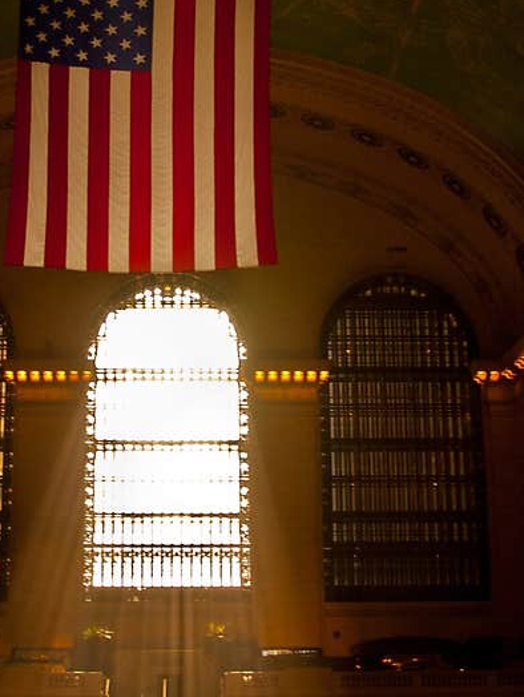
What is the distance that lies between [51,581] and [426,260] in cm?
1257

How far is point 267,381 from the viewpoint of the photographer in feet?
101

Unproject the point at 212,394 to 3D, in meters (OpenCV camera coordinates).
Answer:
(-1.30, 1.20, 31.73)

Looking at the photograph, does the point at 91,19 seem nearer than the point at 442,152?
Yes

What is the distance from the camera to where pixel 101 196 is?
12661mm

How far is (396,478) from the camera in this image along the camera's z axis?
30702 mm

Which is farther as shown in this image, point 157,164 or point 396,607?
point 396,607

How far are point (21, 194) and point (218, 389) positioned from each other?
19.5 meters

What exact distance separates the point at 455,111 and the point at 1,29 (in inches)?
388

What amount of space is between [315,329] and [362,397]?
2100 mm

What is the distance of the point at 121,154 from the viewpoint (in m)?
12.8

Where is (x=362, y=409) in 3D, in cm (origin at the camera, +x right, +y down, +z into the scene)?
(255, 156, 3125)

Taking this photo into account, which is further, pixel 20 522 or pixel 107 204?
pixel 20 522

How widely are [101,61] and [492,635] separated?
20.1 metres

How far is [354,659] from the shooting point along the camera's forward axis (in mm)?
27199

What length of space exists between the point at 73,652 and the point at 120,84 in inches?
723

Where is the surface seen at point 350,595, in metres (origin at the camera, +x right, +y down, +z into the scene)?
(2.19, 6.04, 29.52)

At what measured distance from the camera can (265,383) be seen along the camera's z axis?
3079 cm

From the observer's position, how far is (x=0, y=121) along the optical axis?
29.1m

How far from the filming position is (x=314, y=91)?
28.8 metres

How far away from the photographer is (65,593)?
2890 centimetres
